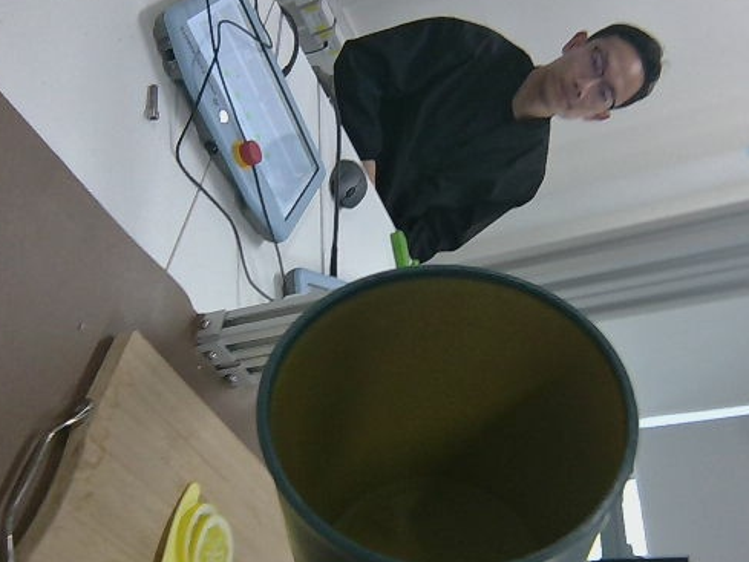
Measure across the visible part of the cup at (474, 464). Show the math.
Physical size ≈ 6.9 cm
Edge pixels: (267, 464), (633, 464)
Size in the image = 633 − 267 = 366 px
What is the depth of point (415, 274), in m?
0.164
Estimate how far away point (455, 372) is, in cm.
18.1
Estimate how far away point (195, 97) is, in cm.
79.1
